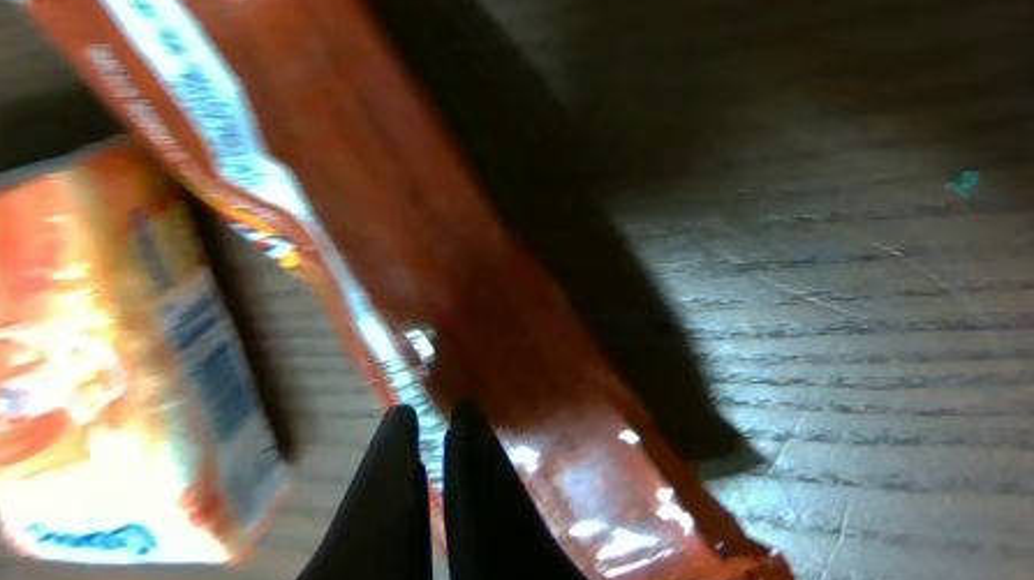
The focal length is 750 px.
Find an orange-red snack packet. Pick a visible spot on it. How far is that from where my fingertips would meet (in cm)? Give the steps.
Where the fingertips would meet: pixel (415, 466), depth ≈ 9.5 cm
Orange-red snack packet: pixel (45, 278), depth ≈ 11.3 cm
Forward = object depth − fingertip depth = 11.3 − 9.5 = 1.8 cm
Right of the fingertips ≈ -5.6 cm
Down from the fingertips ≈ -2.2 cm
Straight-line distance = √(forward² + right² + down²) = √(1.8² + (-5.6)² + (-2.2)²) = 6.3 cm
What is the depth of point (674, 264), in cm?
11.0
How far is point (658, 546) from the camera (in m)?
0.103
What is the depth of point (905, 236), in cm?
9.9
